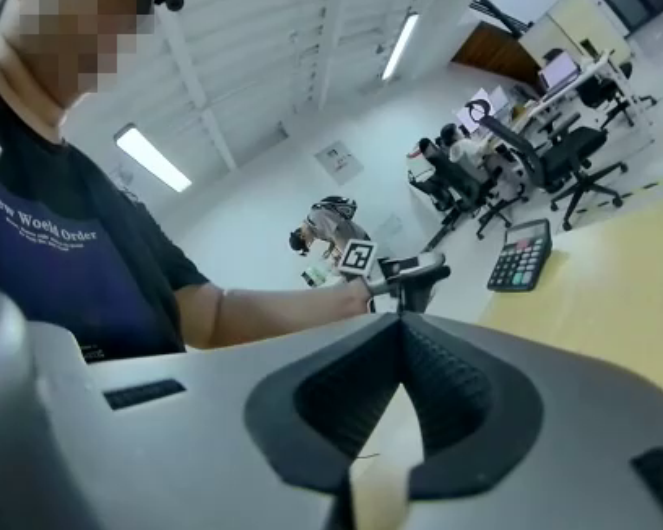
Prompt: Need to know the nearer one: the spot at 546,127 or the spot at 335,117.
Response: The spot at 546,127.

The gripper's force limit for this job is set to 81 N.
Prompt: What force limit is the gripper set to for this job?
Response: 81 N

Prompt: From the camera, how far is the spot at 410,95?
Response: Approximately 11.5 ft.

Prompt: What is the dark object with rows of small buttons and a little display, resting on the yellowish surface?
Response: A calculator

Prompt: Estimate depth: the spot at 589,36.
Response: Approximately 4.7 ft.

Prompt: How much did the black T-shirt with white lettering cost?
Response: The photo can't show what the T-shirt cost, so I can't tell.

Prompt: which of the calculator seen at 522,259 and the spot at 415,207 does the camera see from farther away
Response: The spot at 415,207.

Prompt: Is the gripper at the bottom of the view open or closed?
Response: The gripper looks closed, with its two jaws meeting at the tips.

